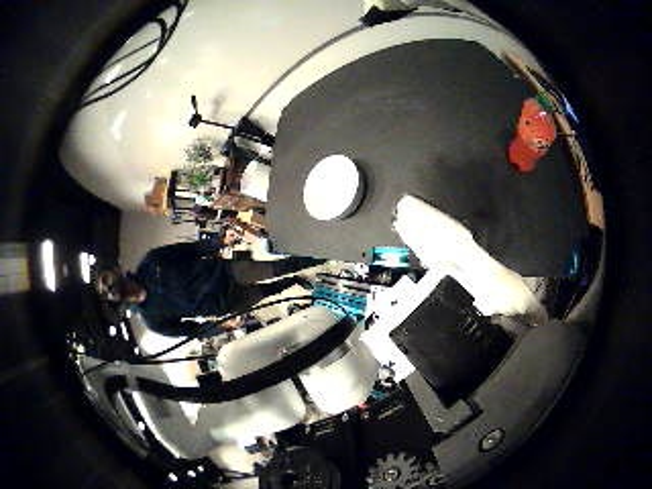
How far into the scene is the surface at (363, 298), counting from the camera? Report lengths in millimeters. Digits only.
501

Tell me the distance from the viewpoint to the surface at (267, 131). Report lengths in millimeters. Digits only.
1046

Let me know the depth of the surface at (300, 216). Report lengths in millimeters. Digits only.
583

